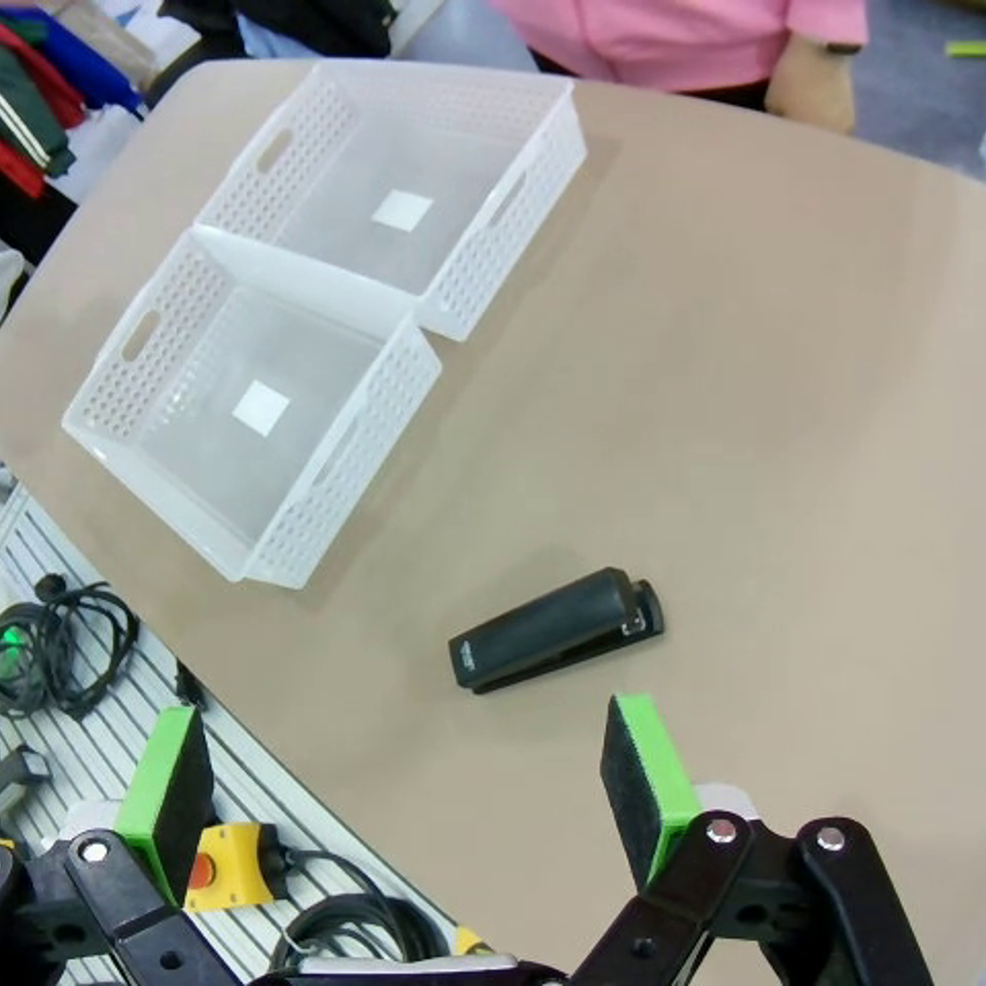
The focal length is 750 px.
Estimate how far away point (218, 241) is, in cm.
60.6
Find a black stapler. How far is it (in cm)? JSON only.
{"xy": [557, 629], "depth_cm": 38.2}
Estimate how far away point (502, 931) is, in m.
0.384
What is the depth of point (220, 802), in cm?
67.0
